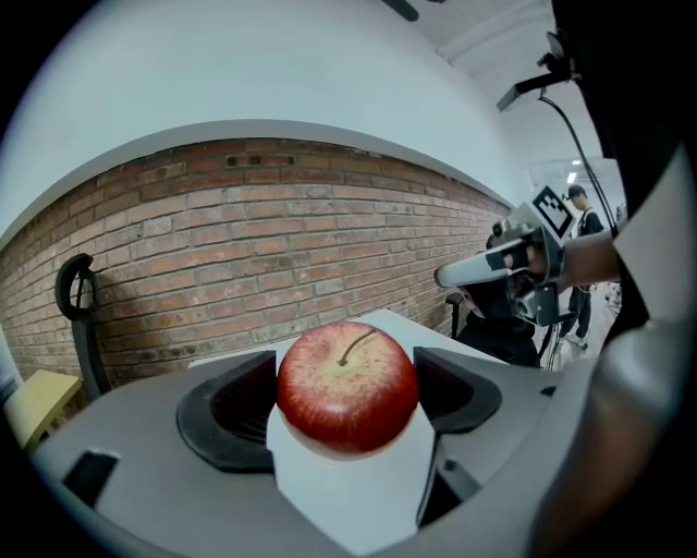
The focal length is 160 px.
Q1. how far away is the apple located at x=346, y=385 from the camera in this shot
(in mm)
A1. The depth is 71 millimetres.

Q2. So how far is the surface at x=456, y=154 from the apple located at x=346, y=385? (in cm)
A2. Around 113 centimetres.

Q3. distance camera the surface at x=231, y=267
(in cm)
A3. That's 44 centimetres.

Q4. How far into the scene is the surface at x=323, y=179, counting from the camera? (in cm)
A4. Estimated at 53 centimetres.

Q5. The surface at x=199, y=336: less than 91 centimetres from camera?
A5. yes

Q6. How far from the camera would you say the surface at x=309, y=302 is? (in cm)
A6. Around 57 centimetres.

